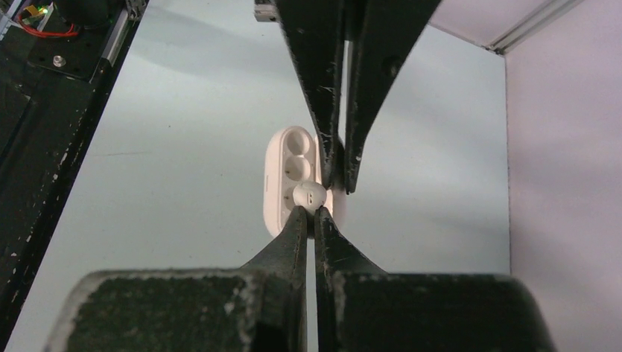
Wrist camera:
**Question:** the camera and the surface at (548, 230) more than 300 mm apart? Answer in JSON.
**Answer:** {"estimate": true}

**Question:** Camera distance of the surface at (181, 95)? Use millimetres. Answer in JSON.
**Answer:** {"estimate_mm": 468}

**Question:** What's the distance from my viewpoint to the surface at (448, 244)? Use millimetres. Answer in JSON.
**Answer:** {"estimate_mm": 549}

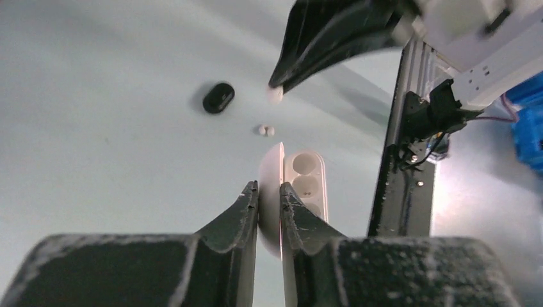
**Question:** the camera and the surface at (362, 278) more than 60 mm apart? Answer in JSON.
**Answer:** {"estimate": false}

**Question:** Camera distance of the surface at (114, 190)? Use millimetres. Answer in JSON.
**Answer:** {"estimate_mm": 383}

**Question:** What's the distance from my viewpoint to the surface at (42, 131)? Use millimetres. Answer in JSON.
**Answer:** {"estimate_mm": 377}

